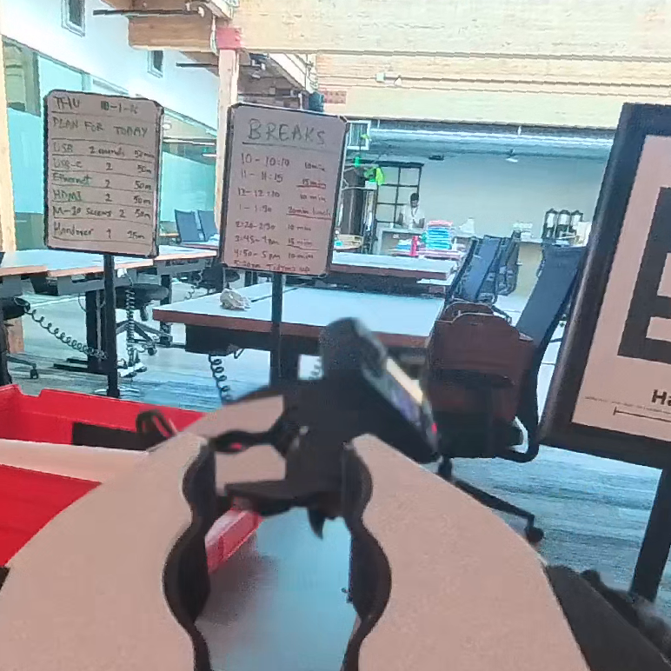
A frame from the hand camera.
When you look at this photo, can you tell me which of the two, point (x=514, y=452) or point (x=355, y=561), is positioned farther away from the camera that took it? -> Point (x=514, y=452)
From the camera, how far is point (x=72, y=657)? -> Around 71mm
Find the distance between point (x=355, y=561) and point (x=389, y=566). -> Around 9mm
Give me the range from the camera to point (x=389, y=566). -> Around 90mm
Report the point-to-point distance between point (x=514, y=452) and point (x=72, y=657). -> Around 2288mm
